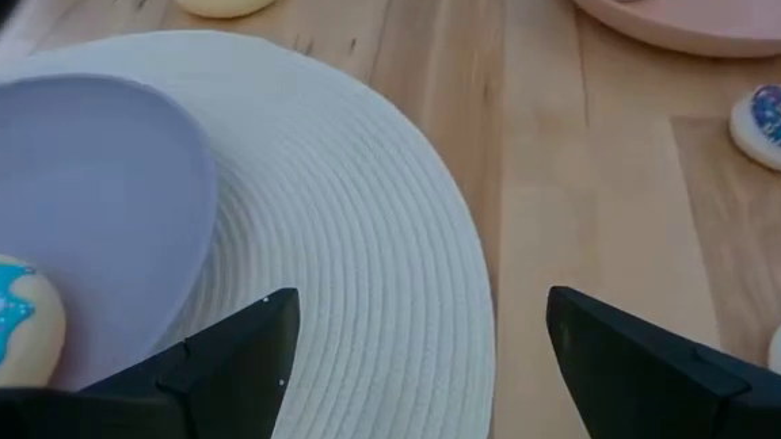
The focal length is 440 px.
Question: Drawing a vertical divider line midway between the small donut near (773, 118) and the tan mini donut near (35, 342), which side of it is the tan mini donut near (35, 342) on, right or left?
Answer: Left.

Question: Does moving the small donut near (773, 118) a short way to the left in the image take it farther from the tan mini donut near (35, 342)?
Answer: No.

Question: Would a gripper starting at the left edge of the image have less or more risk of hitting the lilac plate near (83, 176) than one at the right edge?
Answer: More.

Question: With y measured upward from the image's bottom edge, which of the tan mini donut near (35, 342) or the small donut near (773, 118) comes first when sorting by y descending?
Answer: The small donut.

